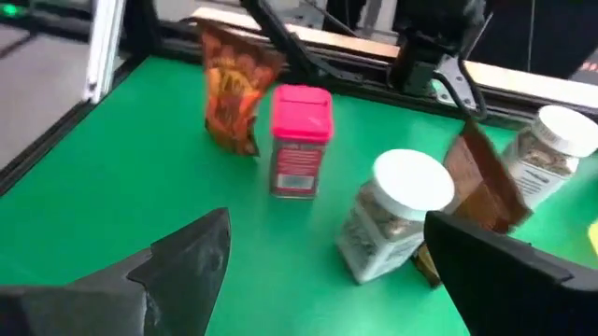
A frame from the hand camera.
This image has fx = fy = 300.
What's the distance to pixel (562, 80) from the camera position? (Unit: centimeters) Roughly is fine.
Roughly 49 cm
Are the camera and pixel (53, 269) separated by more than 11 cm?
Yes
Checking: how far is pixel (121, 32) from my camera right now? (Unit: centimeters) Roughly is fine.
Roughly 38 cm
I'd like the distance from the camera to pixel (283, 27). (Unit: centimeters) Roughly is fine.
Roughly 36 cm
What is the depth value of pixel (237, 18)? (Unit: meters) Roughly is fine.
Roughly 0.47 m
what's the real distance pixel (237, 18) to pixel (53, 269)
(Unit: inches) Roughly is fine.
Roughly 16 in
